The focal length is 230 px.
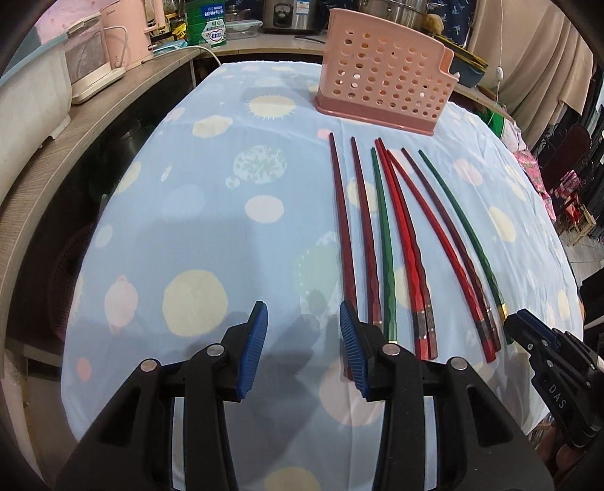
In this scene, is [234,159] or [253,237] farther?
[234,159]

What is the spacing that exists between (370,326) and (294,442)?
0.086m

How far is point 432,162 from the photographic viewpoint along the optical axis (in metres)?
0.237

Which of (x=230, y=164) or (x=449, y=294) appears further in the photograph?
(x=230, y=164)

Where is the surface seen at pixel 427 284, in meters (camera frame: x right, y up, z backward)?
(0.095, -0.030, -0.157)

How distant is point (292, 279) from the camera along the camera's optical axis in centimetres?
15.1

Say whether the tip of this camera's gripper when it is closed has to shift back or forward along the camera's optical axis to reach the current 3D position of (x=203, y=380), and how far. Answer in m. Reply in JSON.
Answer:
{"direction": "back", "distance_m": 0.071}

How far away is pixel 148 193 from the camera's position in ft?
0.581

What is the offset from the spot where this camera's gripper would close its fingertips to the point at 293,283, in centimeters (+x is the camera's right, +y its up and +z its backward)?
(-0.5, 1.0, -1.9)

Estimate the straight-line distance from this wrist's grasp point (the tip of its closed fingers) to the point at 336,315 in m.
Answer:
0.026

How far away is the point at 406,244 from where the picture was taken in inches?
6.71

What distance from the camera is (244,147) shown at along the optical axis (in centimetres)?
21.3

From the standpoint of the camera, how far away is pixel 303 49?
451mm

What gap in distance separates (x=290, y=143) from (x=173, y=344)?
0.207 m

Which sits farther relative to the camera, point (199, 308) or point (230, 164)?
point (230, 164)

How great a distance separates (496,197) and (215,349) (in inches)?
13.54

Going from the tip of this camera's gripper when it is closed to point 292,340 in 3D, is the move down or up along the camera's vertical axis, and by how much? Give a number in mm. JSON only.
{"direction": "down", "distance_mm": 22}

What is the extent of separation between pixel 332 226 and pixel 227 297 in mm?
92

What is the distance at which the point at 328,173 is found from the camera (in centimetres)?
20.4

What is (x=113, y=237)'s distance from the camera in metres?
0.152

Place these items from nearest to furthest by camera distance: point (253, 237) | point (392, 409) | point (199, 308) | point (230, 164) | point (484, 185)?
point (392, 409), point (199, 308), point (253, 237), point (230, 164), point (484, 185)

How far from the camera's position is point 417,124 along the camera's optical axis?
0.887ft

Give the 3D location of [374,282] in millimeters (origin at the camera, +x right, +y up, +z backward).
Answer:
(49, -26, -154)

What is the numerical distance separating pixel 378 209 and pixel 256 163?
117 mm

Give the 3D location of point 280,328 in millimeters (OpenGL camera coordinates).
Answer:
(-14, -50, -134)

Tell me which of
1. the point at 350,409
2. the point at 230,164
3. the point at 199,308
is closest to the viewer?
the point at 350,409

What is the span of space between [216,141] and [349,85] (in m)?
0.171
